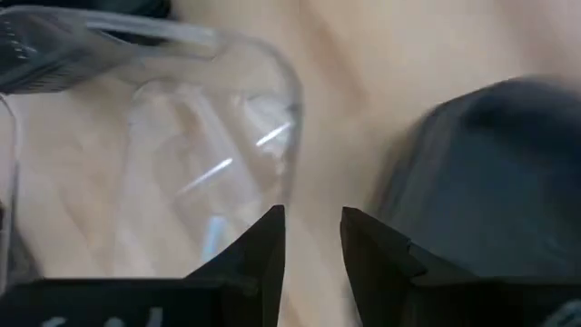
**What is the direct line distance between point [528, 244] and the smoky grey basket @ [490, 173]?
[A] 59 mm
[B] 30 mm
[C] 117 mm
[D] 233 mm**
A

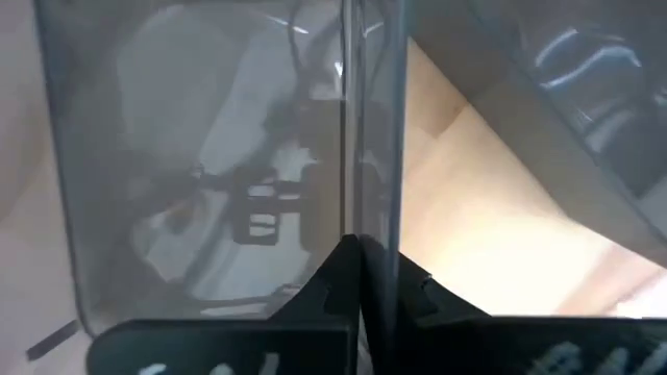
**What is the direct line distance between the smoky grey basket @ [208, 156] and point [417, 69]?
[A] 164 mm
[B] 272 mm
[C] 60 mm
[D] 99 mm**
D

